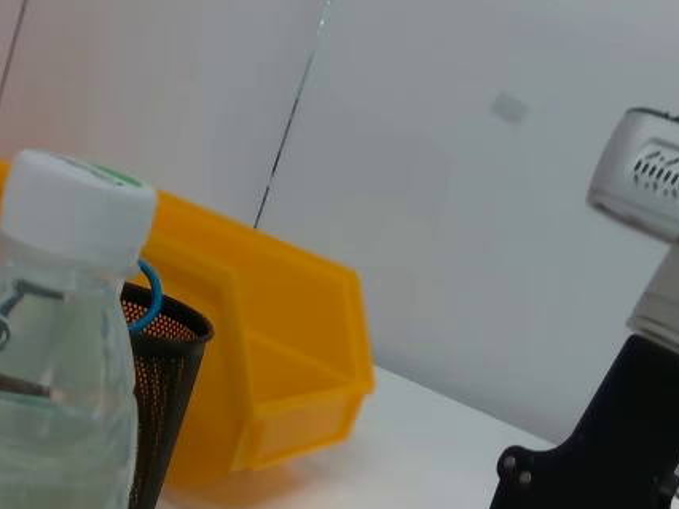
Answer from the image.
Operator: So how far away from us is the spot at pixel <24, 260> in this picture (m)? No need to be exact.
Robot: The spot at pixel <24, 260> sits about 0.20 m away.
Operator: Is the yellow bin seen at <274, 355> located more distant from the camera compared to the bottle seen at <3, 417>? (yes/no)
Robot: Yes
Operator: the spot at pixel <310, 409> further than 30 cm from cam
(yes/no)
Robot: Yes
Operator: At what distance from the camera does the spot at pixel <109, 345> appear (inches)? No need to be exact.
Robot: It's about 8 in away.
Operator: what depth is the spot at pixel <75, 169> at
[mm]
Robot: It's roughly 200 mm from the lens.
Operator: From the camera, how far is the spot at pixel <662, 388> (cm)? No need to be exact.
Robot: 40 cm or so.
